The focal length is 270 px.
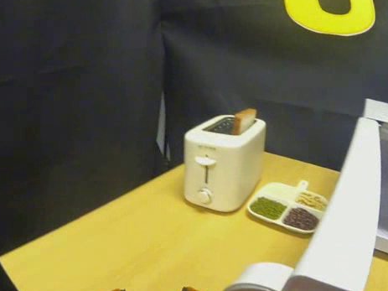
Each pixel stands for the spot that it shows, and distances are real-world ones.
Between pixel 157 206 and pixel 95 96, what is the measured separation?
18.89 inches

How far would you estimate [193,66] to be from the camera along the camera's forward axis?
3.179ft

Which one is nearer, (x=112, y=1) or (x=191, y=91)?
(x=112, y=1)

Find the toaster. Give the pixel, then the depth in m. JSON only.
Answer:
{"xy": [223, 162], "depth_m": 0.480}

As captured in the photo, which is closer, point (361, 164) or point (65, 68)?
point (361, 164)

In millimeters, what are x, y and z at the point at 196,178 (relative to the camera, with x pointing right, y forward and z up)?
(5, 512, -70)

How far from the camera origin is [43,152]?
716 mm

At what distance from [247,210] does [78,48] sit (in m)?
0.688

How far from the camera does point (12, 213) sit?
659mm

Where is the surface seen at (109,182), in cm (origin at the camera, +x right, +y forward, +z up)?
(-29.6, 92.3, -14.5)

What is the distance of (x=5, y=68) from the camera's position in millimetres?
573

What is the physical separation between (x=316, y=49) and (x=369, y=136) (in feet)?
1.903

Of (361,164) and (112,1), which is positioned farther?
(112,1)

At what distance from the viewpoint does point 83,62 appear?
0.752 metres

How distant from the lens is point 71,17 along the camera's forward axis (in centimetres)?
67.8

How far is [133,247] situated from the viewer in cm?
41.5

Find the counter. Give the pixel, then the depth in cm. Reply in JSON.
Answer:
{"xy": [131, 250], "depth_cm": 41.0}

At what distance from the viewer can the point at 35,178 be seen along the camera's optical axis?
2.318ft

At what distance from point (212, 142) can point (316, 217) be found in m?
0.268
